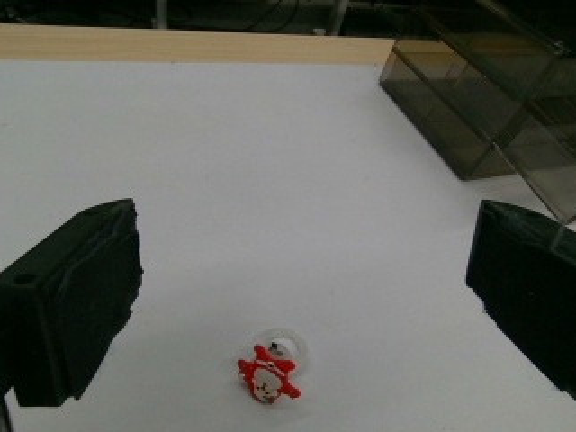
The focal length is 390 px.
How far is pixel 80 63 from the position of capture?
299 mm

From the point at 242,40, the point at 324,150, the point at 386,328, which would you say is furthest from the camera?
the point at 242,40

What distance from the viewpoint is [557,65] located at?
0.767 feet

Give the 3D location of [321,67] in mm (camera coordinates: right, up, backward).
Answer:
(31, 141, -372)

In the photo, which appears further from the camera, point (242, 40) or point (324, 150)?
point (242, 40)

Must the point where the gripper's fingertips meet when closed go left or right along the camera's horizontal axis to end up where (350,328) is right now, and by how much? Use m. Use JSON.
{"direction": "right", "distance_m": 0.025}

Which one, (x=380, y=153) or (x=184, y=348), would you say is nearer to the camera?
(x=184, y=348)

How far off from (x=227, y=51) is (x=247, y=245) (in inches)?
9.89

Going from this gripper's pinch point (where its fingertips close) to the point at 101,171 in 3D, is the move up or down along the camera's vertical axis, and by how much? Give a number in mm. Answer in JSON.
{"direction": "up", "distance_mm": 29}

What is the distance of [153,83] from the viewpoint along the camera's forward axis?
0.993 ft

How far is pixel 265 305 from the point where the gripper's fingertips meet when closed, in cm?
10.1

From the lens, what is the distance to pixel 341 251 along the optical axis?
0.768 ft

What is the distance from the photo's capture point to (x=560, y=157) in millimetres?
240

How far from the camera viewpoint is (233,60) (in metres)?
0.38

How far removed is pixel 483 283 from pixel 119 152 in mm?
227

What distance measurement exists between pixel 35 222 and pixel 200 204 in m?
0.09

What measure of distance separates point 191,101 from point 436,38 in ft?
0.64

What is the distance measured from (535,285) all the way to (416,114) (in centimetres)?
28.4

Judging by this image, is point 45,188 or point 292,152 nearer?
point 45,188

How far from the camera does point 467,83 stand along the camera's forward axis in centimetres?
28.6

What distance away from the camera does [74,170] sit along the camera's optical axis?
231mm

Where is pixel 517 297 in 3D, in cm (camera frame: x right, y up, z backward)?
(4.7, -1.7, -8.1)

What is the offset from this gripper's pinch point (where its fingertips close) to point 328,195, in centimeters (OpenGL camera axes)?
(2.0, 1.6, -15.1)

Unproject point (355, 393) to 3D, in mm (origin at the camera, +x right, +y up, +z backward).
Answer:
(31, -82, -181)

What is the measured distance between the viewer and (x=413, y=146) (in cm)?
32.0

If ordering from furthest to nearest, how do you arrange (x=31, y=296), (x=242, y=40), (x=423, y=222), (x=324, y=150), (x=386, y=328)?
(x=242, y=40) > (x=324, y=150) > (x=423, y=222) > (x=386, y=328) > (x=31, y=296)

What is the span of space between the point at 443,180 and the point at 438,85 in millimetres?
77
